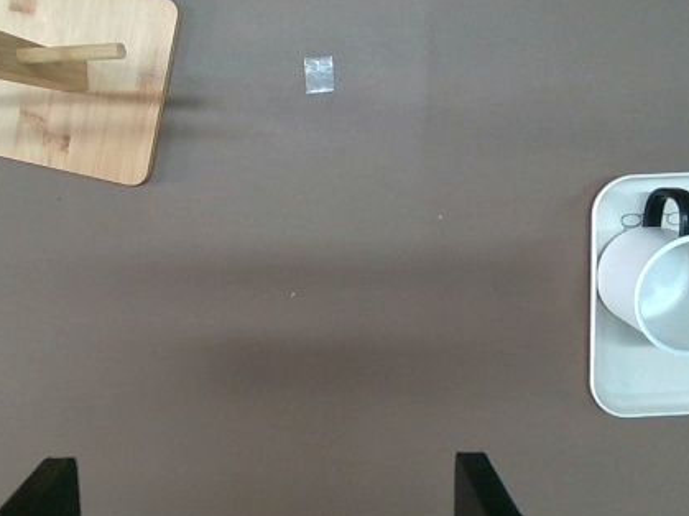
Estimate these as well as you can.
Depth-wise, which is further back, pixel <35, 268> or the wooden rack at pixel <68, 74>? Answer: Pixel <35, 268>.
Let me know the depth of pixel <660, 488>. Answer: Approx. 61.4 centimetres.
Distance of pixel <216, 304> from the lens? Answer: Approx. 56.2 centimetres.
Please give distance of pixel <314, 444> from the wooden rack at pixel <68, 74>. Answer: Approx. 38.1 centimetres.
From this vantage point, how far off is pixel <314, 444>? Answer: Approx. 59.0 centimetres.
